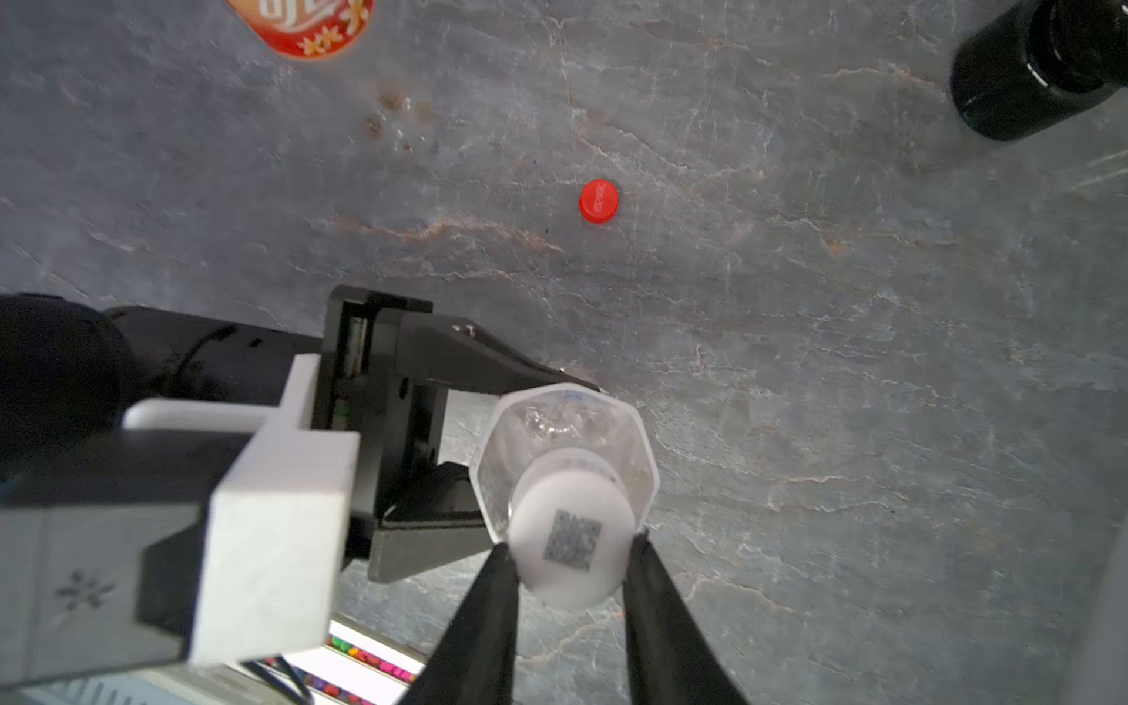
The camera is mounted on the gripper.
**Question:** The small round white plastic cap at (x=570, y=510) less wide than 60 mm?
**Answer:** Yes

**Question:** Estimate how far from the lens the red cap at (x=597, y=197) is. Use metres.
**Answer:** 0.297 m

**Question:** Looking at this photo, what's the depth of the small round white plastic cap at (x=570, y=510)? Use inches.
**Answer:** 3.5 in

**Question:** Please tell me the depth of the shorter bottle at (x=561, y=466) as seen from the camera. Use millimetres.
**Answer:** 92 mm

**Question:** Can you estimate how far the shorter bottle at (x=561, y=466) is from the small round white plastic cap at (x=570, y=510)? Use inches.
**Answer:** 0.4 in

